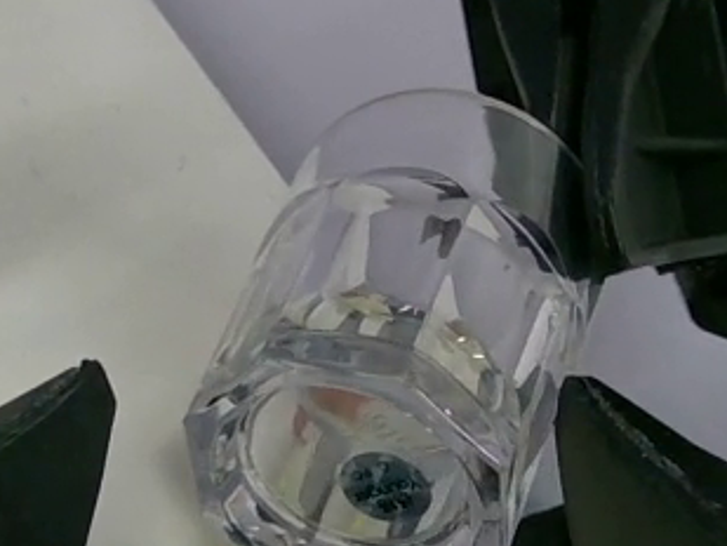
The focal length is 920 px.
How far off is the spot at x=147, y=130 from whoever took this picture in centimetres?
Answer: 70.9
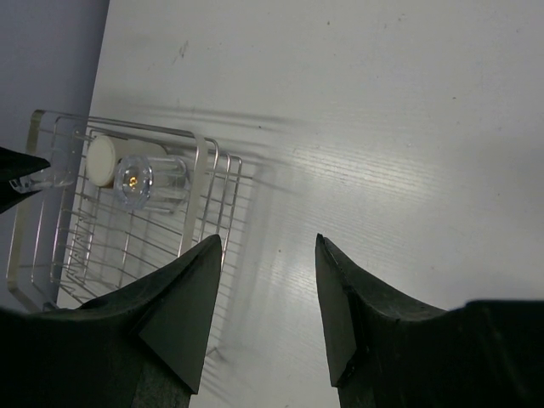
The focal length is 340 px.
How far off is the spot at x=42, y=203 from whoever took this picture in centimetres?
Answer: 64.9
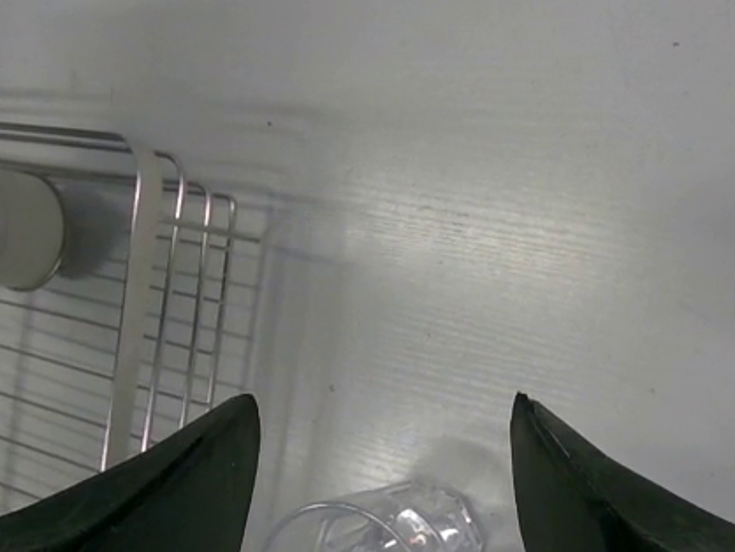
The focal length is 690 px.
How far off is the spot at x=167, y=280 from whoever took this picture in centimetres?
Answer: 43.3
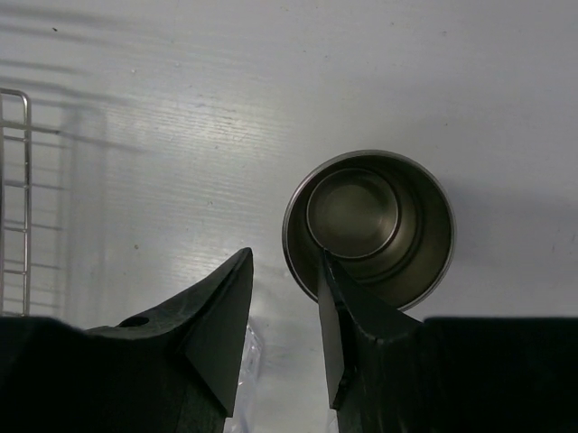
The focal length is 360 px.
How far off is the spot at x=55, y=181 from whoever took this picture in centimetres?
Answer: 25.1
